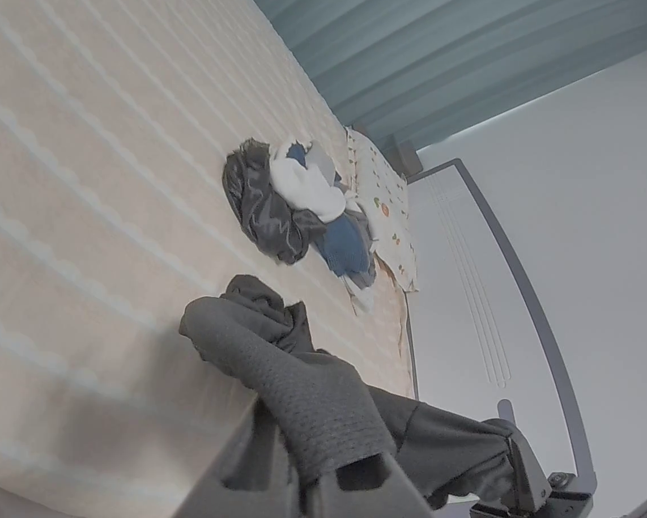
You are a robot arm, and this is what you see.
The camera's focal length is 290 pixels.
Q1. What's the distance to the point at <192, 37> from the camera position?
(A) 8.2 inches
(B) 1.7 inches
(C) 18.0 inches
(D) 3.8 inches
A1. C

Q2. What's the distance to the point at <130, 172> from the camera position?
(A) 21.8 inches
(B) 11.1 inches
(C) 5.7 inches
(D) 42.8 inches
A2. B

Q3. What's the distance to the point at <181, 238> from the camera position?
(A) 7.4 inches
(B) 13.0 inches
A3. B

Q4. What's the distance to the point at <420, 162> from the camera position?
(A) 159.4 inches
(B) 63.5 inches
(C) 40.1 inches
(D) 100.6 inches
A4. B

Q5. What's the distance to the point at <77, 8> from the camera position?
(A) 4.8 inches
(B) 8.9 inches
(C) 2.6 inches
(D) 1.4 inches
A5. B

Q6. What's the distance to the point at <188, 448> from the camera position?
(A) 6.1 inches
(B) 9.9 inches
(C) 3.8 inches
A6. B

